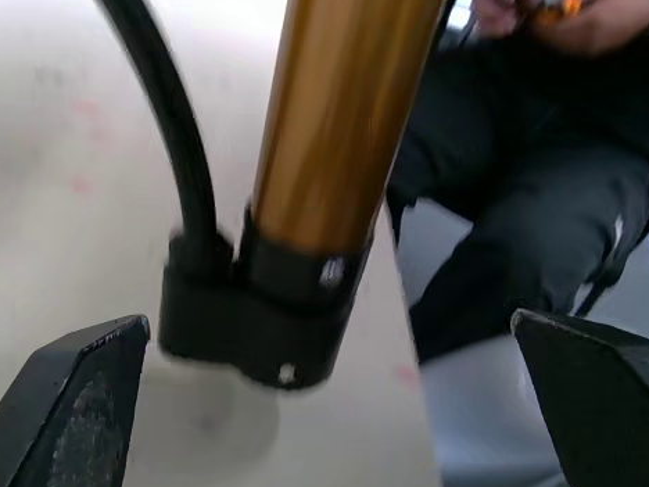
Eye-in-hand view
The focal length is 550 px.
Of the surface at (524, 142) and the surface at (357, 83), nearest the camera position is the surface at (357, 83).
Of the surface at (97, 458) and the surface at (548, 361), the one sitting further away is the surface at (548, 361).
The scene depth at the surface at (590, 237) is 29 inches.
The camera sees the surface at (283, 249) at a depth of 4 inches.
